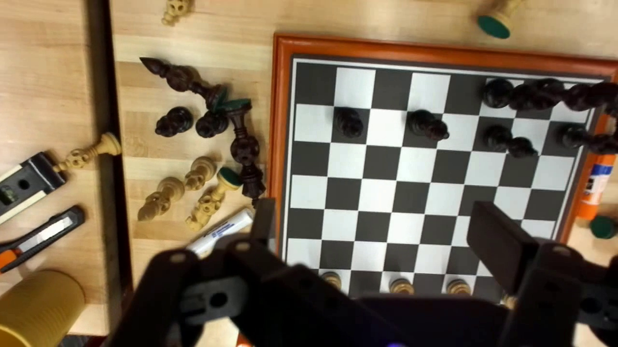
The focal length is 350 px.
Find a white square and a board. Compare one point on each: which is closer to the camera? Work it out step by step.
White square: pixel (355, 82), depth ≈ 36.3 cm
Board: pixel (376, 192), depth ≈ 40.3 cm
Comparison: 36.3 < 40.3
Answer: white square
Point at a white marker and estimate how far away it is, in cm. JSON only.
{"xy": [241, 220], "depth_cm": 41.5}
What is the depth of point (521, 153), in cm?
36.2
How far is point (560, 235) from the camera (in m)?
0.428
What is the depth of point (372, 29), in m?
0.366
